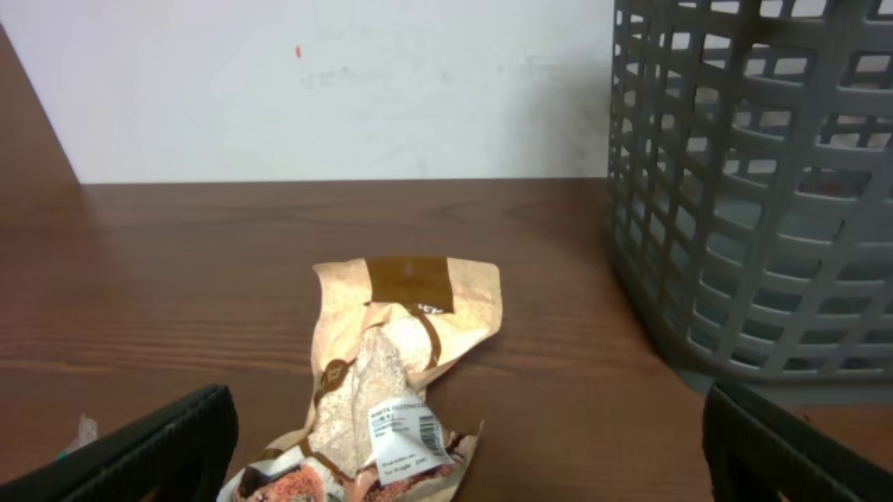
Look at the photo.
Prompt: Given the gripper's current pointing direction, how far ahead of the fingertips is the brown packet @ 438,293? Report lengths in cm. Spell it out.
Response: twenty-two centimetres

